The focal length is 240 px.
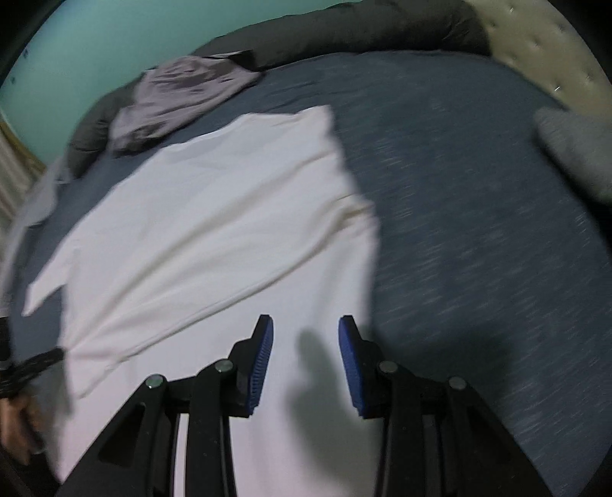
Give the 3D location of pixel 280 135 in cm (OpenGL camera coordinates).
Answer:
(-3.1, 16.0, -26.6)

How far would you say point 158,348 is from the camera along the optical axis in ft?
0.55

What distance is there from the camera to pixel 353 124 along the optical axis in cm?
26.0

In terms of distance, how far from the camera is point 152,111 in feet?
1.36

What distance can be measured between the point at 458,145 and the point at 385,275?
192 millimetres

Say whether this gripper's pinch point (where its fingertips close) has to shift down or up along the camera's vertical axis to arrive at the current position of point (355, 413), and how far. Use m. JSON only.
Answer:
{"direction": "down", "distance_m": 0.052}

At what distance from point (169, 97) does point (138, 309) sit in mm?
592

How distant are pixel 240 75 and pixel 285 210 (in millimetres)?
580

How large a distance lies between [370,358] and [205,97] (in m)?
0.64

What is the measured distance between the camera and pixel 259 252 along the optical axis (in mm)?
189

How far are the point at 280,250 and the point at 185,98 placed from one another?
1.883ft

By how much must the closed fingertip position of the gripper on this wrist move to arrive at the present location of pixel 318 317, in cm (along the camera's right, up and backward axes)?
(0.7, 0.0, -2.2)

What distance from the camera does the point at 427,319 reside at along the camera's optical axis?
13.1 centimetres

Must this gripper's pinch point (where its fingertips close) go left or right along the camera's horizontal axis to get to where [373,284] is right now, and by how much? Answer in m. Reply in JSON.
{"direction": "right", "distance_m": 0.044}

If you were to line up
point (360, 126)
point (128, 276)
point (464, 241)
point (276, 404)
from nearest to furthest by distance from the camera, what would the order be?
point (276, 404)
point (464, 241)
point (128, 276)
point (360, 126)

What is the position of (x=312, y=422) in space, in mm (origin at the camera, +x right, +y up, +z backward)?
(4, -96, -117)

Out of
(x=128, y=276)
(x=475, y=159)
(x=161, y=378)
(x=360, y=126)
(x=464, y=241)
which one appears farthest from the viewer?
(x=360, y=126)

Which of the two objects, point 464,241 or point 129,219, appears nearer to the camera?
point 464,241

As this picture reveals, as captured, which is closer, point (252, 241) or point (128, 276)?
point (252, 241)

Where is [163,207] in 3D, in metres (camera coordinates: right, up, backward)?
(-0.187, 0.073, -0.263)

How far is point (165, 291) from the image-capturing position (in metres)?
0.20

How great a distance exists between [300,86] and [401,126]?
0.27 meters

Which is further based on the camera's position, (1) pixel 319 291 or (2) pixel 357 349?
(1) pixel 319 291

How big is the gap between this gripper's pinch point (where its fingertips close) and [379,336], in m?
0.04

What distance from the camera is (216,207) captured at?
0.746 feet

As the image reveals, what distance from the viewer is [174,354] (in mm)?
163

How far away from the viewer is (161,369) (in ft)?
0.52
